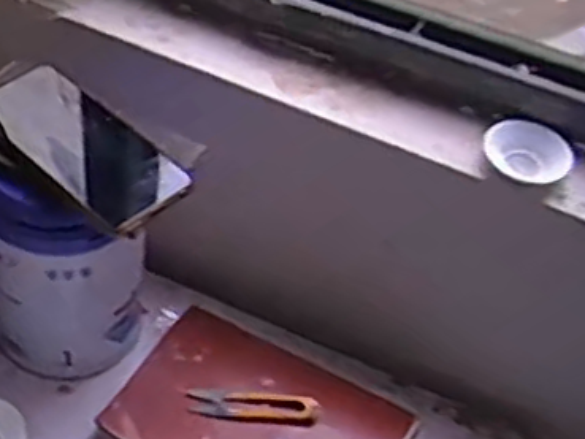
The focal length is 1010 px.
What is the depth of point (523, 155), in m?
0.67
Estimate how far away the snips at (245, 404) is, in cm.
77.4
